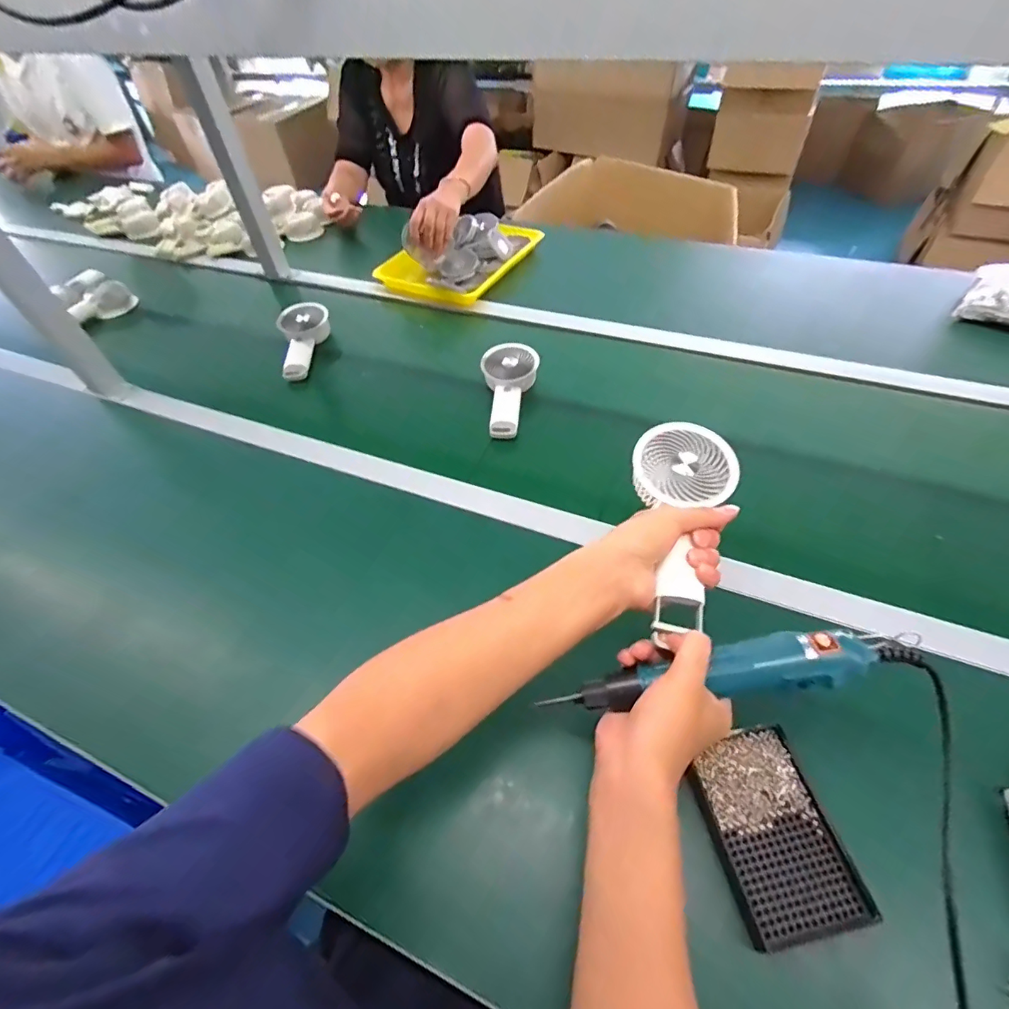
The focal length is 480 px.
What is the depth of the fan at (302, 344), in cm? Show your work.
Edge pixels: (301, 302), (301, 381)
Real size ~ 14.3 cm
Apparent size = 381 - 302 = 79 px
Depth = focal length * real size / apparent size = 480 * 14.3 / 79 = 86.9 cm
